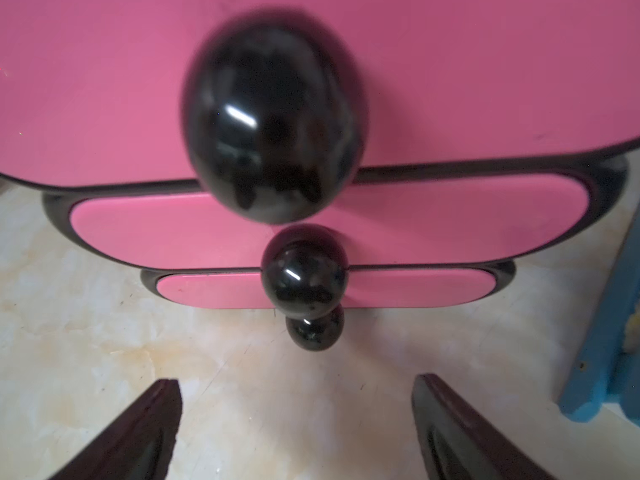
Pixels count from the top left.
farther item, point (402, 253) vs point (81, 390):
point (81, 390)
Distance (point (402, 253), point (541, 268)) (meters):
0.135
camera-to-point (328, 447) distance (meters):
0.153
